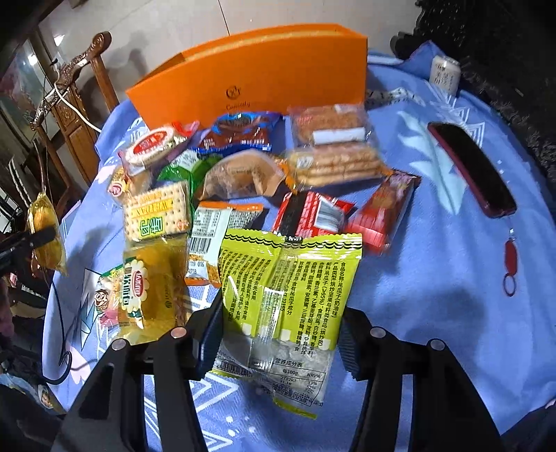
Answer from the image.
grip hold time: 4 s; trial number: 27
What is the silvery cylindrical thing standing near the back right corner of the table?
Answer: A drink can
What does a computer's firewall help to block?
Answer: Unauthorized network traffic
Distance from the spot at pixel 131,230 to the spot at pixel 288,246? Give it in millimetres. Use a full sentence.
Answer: The spot at pixel 288,246 and the spot at pixel 131,230 sit about 181 mm from each other.
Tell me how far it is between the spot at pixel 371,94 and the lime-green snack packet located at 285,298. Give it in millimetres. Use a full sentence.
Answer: The distance of the spot at pixel 371,94 from the lime-green snack packet located at 285,298 is about 357 mm.
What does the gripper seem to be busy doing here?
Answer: Picking up a packaged snack
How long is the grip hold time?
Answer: The grip hold time is 4 seconds.
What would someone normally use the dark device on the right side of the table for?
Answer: Making calls and using apps
